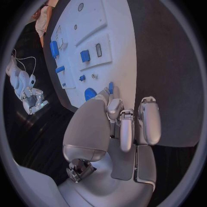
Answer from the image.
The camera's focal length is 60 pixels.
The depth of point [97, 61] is 12.9 centimetres.
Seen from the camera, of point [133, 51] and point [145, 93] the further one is point [145, 93].
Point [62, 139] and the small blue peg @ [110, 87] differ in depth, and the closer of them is the small blue peg @ [110, 87].
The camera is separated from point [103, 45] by 10.3 centimetres.
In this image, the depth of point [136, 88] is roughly 12.4 centimetres.
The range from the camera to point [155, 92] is 10.2 centimetres.
